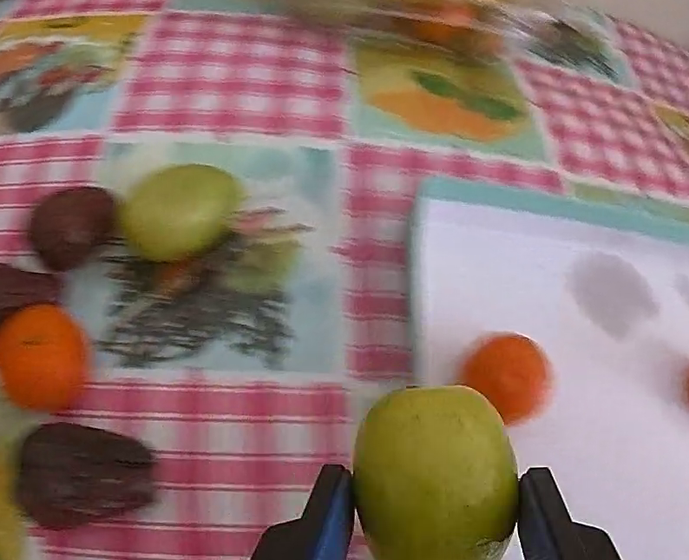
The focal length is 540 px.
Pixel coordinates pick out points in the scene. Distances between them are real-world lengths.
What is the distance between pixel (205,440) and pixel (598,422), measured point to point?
157 millimeters.
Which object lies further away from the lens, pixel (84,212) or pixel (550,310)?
Pixel (550,310).
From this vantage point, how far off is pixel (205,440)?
176 millimeters.
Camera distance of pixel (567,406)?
200 millimeters.
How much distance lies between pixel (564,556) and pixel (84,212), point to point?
193 millimeters.
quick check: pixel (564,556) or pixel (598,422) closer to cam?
Pixel (564,556).
